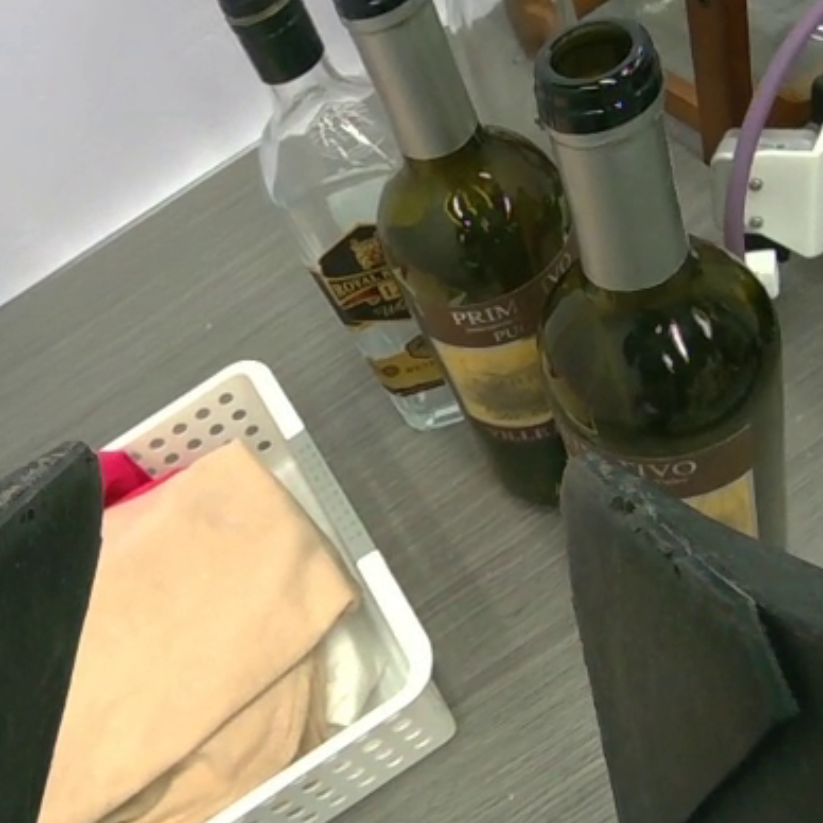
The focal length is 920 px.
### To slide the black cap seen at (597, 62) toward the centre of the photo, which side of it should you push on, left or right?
right

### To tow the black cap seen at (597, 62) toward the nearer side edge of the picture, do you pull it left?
no

